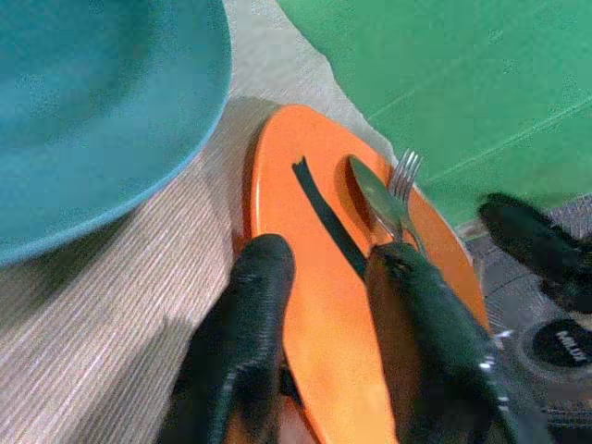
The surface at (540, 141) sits 315 mm from the camera.
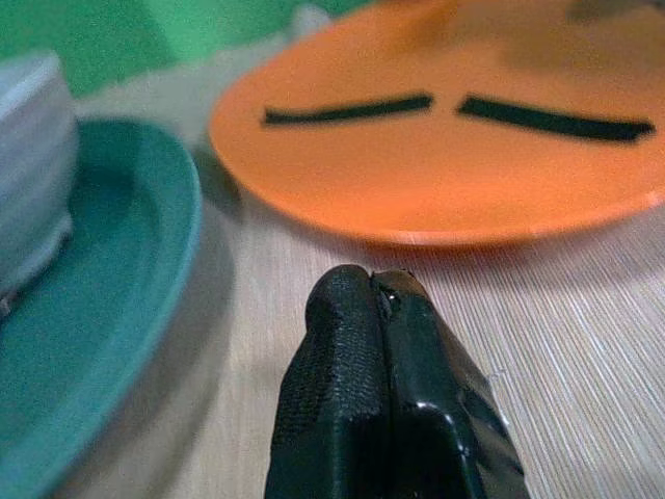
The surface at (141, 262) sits 178 mm from the camera.
